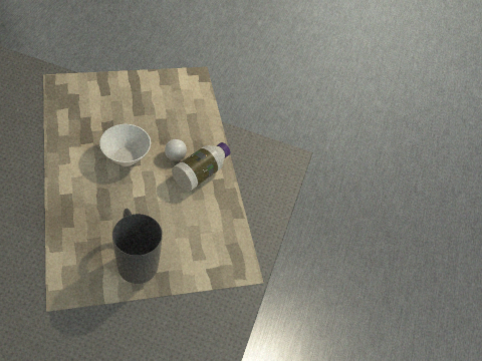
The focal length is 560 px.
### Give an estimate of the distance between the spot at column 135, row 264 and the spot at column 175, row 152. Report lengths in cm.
27.4

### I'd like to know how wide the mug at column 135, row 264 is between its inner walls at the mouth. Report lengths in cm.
7.5

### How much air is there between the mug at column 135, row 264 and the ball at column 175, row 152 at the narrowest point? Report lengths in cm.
17.2

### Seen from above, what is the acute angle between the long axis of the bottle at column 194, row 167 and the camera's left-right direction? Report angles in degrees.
46

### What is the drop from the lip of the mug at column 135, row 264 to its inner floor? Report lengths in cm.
9.7

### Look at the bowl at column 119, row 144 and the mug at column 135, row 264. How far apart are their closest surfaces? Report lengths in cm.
12.1

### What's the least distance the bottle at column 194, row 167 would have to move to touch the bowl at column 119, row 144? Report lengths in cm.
5.5

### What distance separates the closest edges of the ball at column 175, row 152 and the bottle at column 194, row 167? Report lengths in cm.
1.4

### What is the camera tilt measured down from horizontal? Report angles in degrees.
52

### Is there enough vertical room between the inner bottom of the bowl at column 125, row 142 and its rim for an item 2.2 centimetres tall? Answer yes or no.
yes

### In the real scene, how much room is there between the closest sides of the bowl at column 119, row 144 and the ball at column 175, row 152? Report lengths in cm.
3.2

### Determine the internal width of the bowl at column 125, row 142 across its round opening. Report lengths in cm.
9.1

